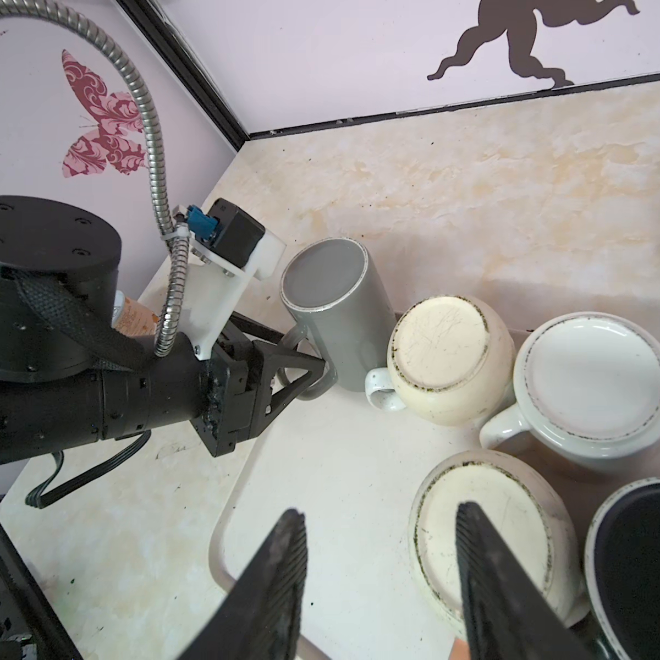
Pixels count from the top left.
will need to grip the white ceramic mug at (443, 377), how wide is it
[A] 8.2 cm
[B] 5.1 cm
[A]

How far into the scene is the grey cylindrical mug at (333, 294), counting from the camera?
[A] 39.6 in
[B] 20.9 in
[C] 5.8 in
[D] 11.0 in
[D]

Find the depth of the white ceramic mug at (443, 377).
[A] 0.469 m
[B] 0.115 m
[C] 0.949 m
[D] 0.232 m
[D]

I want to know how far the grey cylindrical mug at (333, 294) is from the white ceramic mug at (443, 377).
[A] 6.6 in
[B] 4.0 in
[B]

